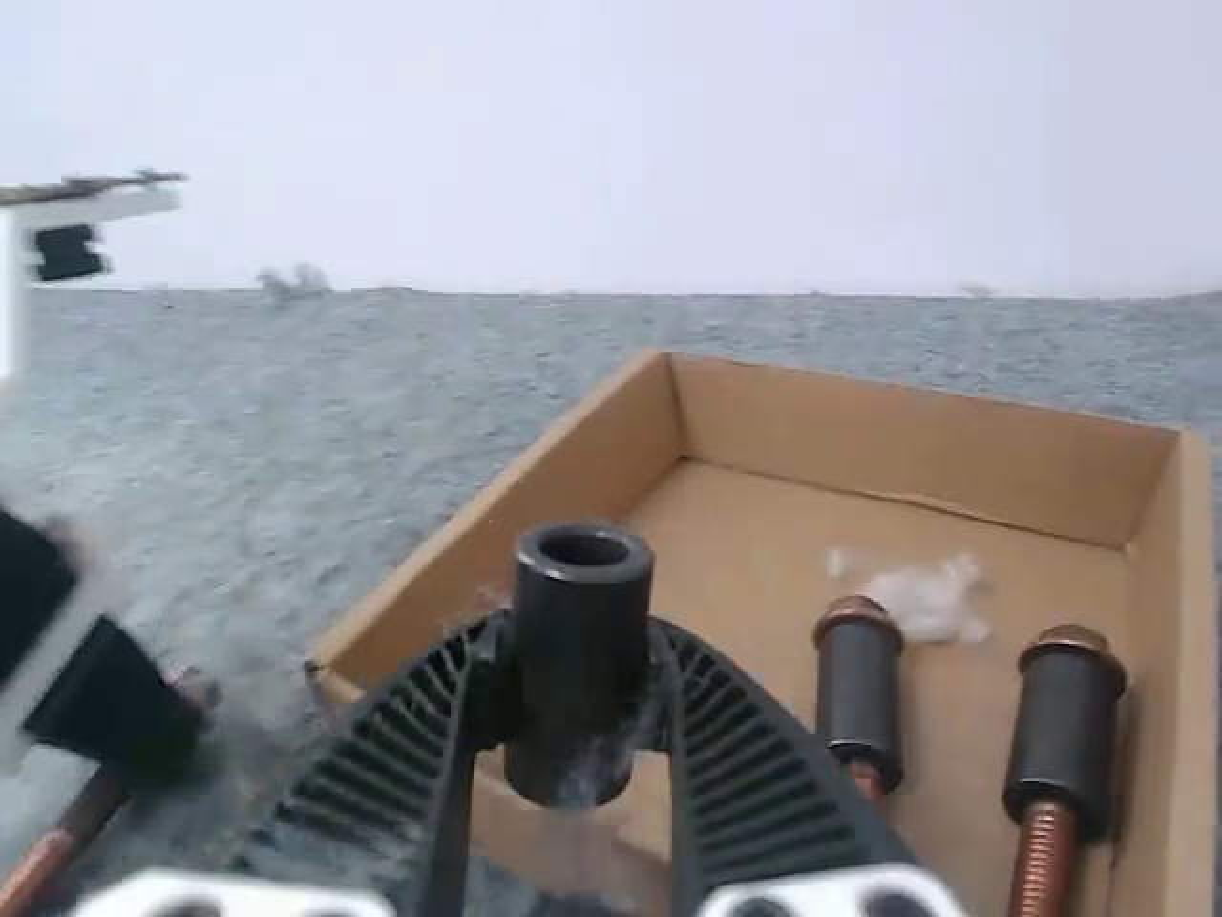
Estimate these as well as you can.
Query: Give the true size of the upright black sleeve along its longest axis. Write numbers in words.
Result: four centimetres
Query: For a 3 centimetres opening, is the upright black sleeve narrow enough?
Result: yes
Query: What's the range from the camera to the upright black sleeve? Write numbers in words.
Result: eleven centimetres
